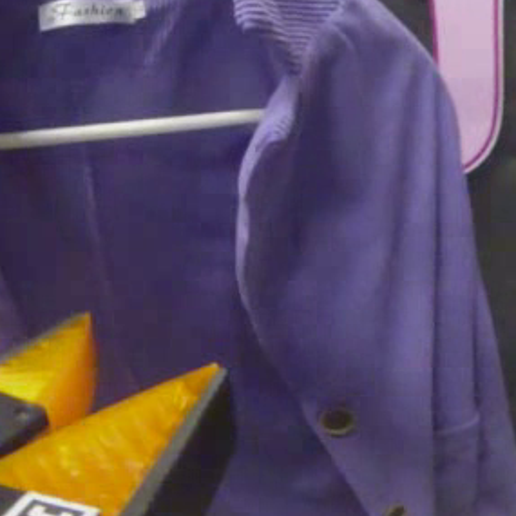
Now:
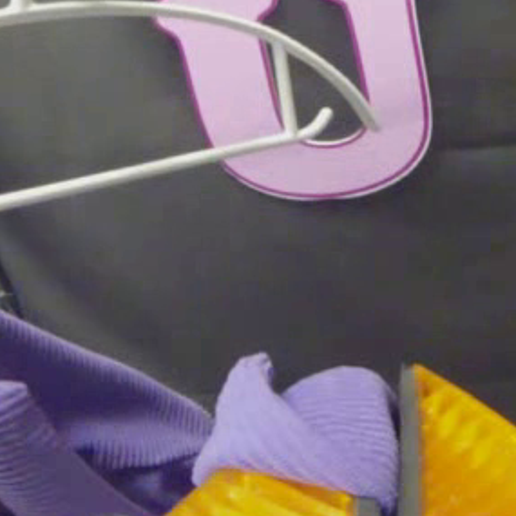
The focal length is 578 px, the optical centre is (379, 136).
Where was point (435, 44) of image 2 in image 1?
out of view
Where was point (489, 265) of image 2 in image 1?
out of view
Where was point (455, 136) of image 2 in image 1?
out of view
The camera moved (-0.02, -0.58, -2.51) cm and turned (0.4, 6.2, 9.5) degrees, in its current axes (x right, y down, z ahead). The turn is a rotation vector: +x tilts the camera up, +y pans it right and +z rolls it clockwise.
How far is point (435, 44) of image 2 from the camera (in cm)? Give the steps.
Match in image 1: out of view, so can't triangulate
Depth: about 58.8 cm
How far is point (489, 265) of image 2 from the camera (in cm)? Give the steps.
Match in image 1: out of view, so can't triangulate
Depth: about 65.2 cm
